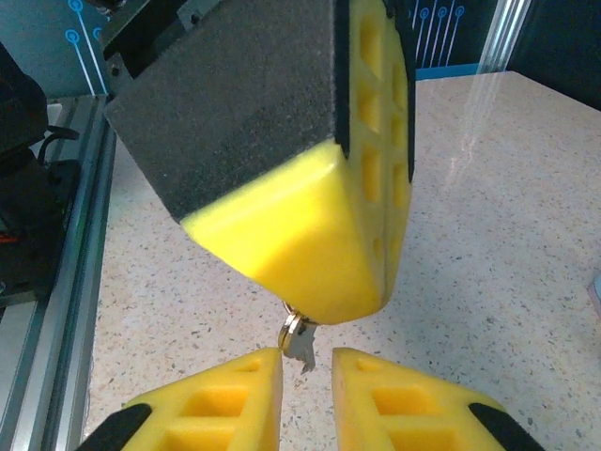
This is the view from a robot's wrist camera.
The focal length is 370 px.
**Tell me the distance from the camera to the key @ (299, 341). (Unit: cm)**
9.1 cm

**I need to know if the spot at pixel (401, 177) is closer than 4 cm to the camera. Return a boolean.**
false

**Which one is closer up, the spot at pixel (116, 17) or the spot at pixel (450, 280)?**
the spot at pixel (116, 17)

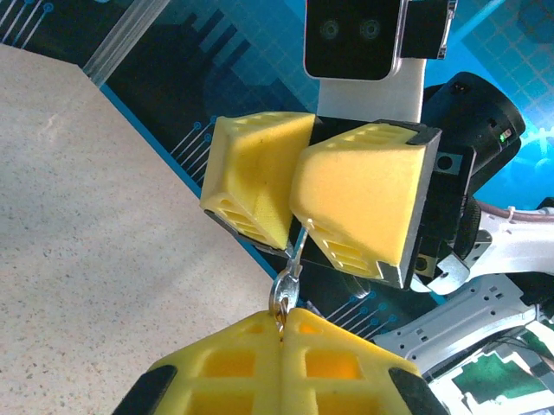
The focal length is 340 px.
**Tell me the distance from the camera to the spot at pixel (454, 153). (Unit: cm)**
14.8 cm

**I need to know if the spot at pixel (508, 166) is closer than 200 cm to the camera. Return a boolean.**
true

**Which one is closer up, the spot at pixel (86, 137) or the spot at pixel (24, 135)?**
the spot at pixel (24, 135)

